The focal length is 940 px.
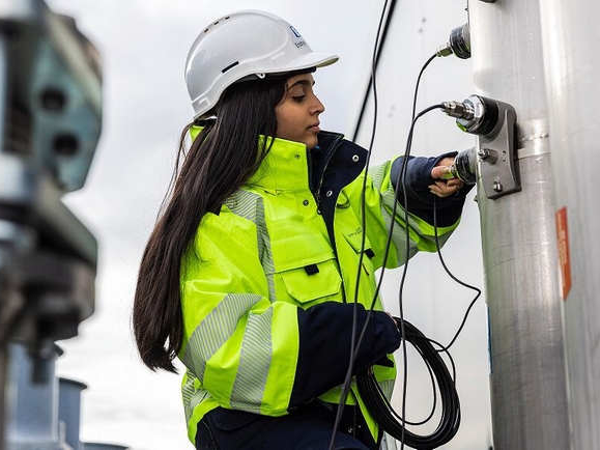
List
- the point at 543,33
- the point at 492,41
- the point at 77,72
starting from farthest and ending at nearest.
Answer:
the point at 492,41 → the point at 543,33 → the point at 77,72

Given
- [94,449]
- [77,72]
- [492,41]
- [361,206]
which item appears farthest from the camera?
[94,449]

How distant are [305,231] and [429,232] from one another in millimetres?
448

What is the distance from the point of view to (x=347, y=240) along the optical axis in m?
2.79

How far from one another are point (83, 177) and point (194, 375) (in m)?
2.26

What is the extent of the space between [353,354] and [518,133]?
681mm

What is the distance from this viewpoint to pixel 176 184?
9.44 ft

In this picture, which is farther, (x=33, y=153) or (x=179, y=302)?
(x=179, y=302)

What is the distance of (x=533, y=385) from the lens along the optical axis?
220 cm

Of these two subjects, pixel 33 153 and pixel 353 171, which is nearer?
pixel 33 153

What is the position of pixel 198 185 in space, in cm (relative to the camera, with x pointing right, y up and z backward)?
(-29, 12, -272)

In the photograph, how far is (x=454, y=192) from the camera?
2.76 metres

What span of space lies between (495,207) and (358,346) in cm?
50

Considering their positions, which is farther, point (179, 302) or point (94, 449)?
point (94, 449)

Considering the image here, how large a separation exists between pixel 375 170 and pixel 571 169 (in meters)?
1.21

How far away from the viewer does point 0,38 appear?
1.41 ft

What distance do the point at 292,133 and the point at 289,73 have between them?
20 centimetres

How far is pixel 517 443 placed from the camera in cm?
223

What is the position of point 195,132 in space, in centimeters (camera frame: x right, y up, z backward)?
(-33, 30, -300)

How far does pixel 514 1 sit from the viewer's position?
7.86ft

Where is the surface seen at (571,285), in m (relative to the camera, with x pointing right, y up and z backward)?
(0.52, -0.12, -1.83)

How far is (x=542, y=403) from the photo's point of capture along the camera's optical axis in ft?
7.14

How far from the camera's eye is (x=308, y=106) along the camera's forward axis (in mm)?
2945
